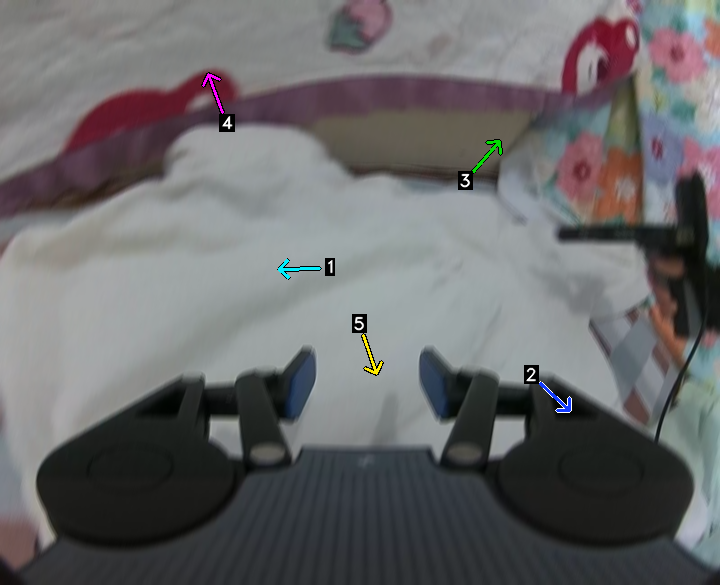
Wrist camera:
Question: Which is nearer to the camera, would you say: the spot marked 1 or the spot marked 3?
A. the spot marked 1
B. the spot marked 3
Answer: A

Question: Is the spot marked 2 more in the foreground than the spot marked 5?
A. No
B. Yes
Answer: B

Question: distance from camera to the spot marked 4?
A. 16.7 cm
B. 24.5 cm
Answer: B

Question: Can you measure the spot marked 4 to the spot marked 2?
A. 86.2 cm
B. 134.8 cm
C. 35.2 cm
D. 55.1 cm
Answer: C

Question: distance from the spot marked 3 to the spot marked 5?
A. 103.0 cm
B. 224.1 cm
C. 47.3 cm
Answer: C

